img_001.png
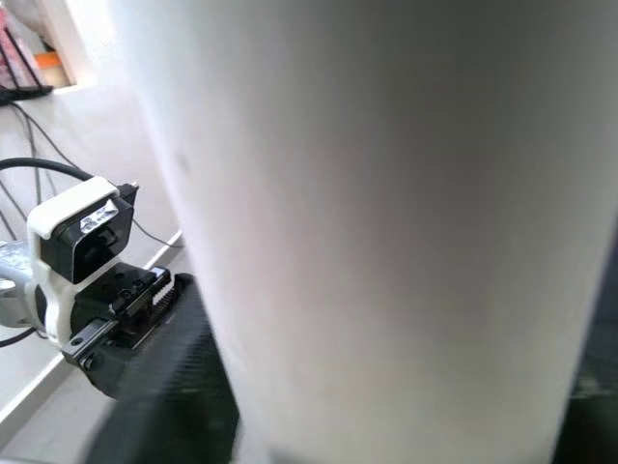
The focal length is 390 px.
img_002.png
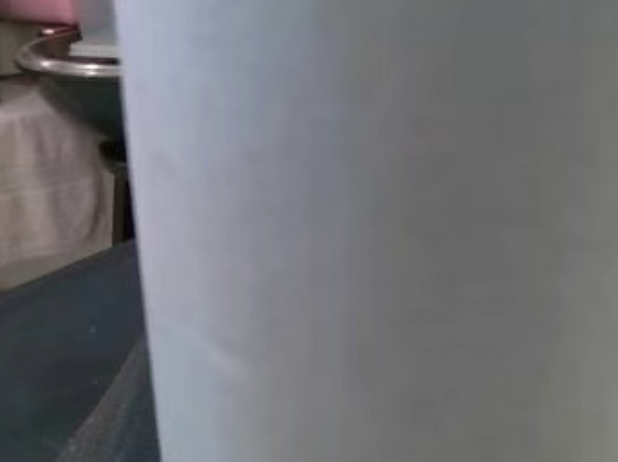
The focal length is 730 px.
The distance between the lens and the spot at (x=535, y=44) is 4.1 centimetres.
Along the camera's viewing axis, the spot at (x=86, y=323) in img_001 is 22.0 centimetres out.
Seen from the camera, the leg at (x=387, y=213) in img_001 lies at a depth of 4.9 centimetres.
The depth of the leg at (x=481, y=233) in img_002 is 4.6 centimetres.
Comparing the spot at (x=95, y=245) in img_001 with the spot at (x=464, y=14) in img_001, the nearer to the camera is the spot at (x=464, y=14) in img_001.
